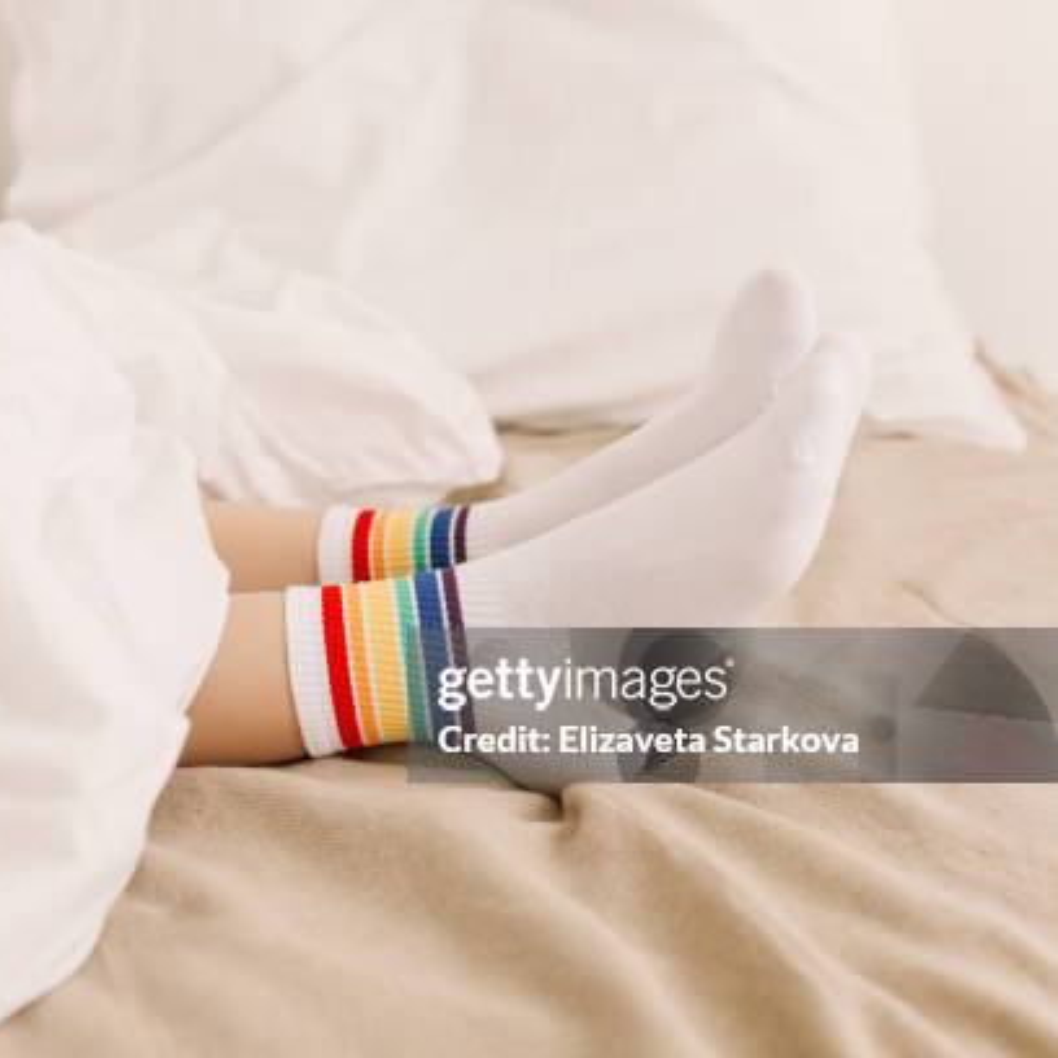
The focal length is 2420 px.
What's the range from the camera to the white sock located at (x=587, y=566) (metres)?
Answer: The camera is 1.06 metres from the white sock located at (x=587, y=566).
